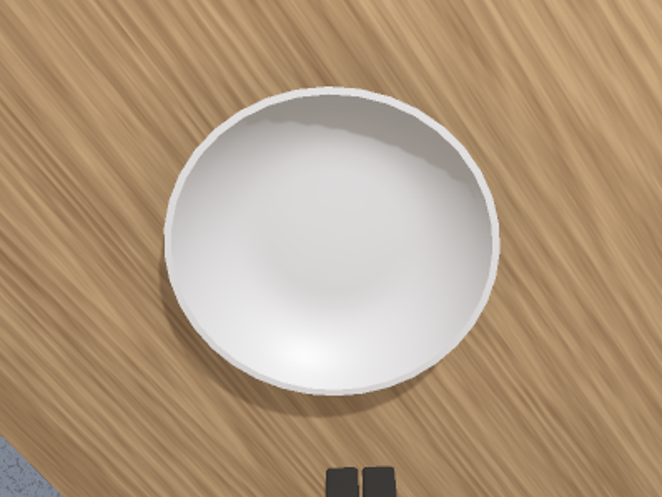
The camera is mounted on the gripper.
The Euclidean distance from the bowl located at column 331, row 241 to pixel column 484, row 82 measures 9.5 cm.
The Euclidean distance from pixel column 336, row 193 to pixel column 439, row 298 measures 6.5 cm.
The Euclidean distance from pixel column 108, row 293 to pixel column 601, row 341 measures 22.9 cm.
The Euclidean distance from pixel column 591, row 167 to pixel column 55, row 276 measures 24.3 cm.
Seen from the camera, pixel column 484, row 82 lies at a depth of 29.7 cm.
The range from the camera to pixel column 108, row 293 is 34.2 cm.
